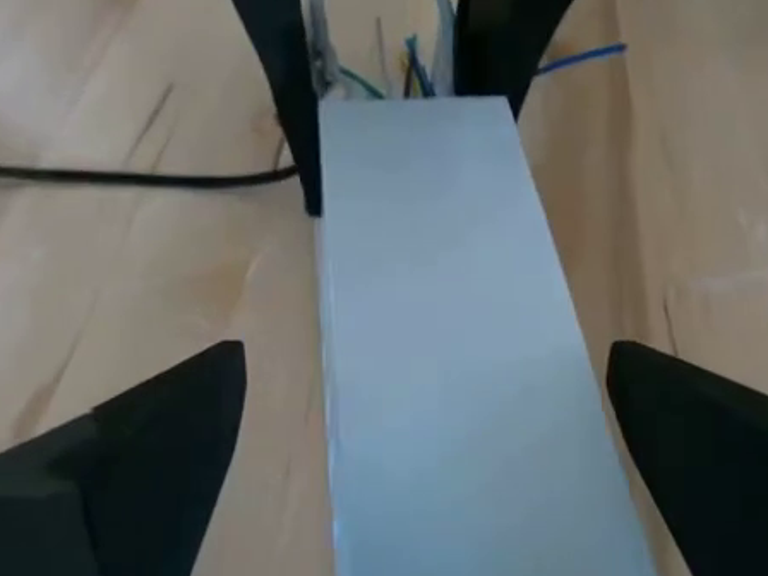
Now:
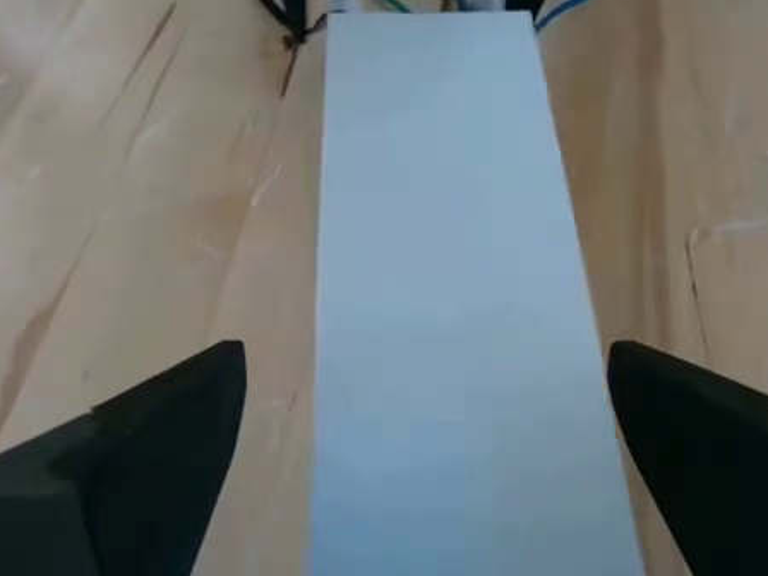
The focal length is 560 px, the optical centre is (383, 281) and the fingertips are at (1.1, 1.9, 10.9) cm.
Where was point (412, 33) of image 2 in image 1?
[399, 117]
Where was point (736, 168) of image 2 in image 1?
[707, 228]
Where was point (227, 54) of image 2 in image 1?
[223, 129]
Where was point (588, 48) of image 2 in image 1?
[562, 117]
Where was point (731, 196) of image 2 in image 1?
[704, 255]
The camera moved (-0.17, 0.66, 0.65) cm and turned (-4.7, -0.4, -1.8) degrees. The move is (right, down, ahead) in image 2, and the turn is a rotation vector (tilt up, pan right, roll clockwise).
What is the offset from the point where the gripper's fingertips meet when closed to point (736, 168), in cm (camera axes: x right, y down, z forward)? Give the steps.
In image 1: (707, 228)
Lens distortion: small
With the camera's turn undone = (707, 228) rotated by (4.7, 0.4, 1.8) degrees = (718, 191)
Disparity in y = 191 - 168 = 23 px
Pixels from centre = 191 - 281 = -90 px
Depth = (focal length · move down - pixels from centre · move ahead) / disparity = (560 · 0.66 - (-90) · 0.65) / 23 = (369.6 - (-58.5)) / 23 = 428.1 / 23 = 18.6 cm
Right of the camera ≈ 11.9 cm
Down from the camera ≈ -3.8 cm
From the fingertips = (right, down, depth) - fingertips = (11.9, -3.8, 18.6) - (1.1, 1.9, 10.9) = (10.8, -5.7, 7.7) cm
Between the fingers? no
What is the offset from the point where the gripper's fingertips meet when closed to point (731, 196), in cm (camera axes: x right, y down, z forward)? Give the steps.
In image 1: (704, 255)
Lens distortion: small
With the camera's turn undone = (704, 255) rotated by (4.7, 0.4, 1.8) degrees = (713, 219)
Disparity in y = 219 - 196 = 23 px
Pixels from centre = 219 - 281 = -62 px
Depth = (focal length · move down - pixels from centre · move ahead) / disparity = (560 · 0.66 - (-62) · 0.65) / 23 = (369.6 - (-40.3)) / 23 = 409.9 / 23 = 17.8 cm
Right of the camera = (x - centre x) · depth / focal length = (731 - 383) · 17.8 / 560 = 11.1 cm
Down from the camera = (y - centre y) · depth / focal length = (196 - 281) · 17.8 / 560 = -2.7 cm
From the fingertips = (right, down, depth) - fingertips = (11.1, -2.7, 17.8) - (1.1, 1.9, 10.9) = (10.0, -4.6, 6.9) cm
Between the fingers? no
